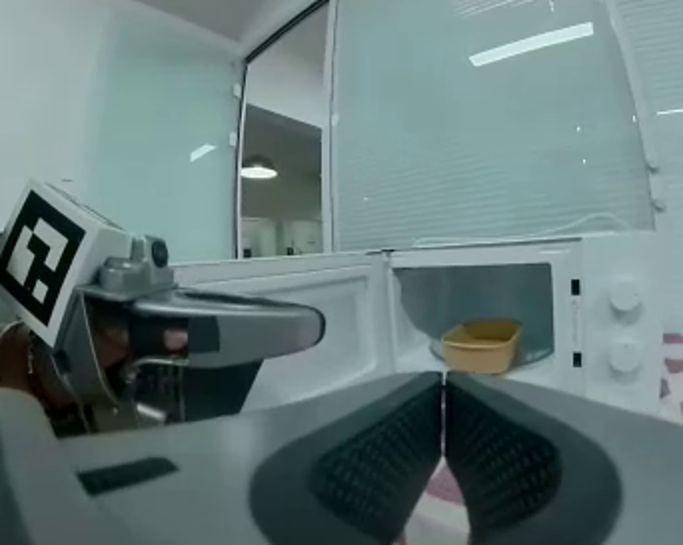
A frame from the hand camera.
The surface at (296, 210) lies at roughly 170 cm from the camera.
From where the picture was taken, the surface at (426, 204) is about 88 cm away.
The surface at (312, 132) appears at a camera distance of 152 cm.
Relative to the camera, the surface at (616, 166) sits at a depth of 48 cm.
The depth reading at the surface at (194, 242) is 172 cm.
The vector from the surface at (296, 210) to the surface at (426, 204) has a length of 97 cm.
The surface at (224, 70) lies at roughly 174 cm from the camera.
